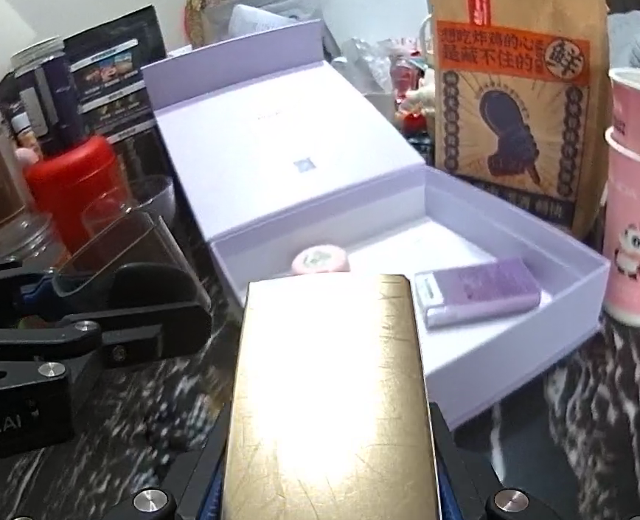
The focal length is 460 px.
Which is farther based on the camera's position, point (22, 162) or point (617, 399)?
point (22, 162)

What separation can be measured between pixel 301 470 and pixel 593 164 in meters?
0.355

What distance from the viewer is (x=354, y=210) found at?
0.421 metres

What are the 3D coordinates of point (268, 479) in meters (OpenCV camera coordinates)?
(-0.011, 0.044, 0.084)

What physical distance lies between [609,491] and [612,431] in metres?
0.043

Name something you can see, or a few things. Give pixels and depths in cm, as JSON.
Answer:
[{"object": "black marble tabletop", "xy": [164, 417], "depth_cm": 29.7}, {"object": "flat gold cardboard box", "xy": [333, 490], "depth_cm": 8.1}, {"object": "round pink tin", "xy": [318, 260], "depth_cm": 38.4}]

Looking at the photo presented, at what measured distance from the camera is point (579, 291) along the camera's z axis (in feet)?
0.830

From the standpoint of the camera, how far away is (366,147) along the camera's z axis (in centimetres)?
44.4

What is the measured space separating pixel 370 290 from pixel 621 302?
266 millimetres

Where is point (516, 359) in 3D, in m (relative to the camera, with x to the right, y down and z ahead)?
(0.117, 0.058, 0.249)

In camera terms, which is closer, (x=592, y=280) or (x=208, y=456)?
(x=208, y=456)

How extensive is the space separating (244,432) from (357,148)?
0.384 meters

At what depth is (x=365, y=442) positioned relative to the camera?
0.290ft

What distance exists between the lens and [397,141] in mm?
451

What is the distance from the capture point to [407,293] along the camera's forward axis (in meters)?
0.115

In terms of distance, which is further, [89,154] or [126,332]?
[89,154]

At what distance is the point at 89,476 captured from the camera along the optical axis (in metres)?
0.259

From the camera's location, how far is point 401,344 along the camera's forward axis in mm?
105
